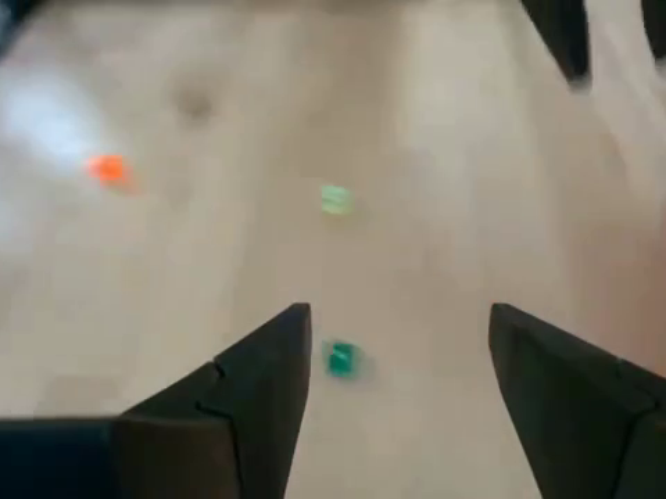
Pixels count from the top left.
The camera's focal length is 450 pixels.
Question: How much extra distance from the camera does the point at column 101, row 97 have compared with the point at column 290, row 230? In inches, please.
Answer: 4.0

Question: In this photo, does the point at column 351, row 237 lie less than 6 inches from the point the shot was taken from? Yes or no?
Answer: no

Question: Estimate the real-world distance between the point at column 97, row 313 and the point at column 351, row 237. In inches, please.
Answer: 6.0

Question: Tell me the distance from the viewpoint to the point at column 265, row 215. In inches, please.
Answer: 11.4

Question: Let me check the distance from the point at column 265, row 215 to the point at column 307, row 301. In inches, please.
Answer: 2.7

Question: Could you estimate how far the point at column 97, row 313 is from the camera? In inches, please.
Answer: 10.5

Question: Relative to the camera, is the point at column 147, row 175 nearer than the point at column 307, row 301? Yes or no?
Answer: no

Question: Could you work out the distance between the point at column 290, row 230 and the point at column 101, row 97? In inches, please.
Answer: 8.9

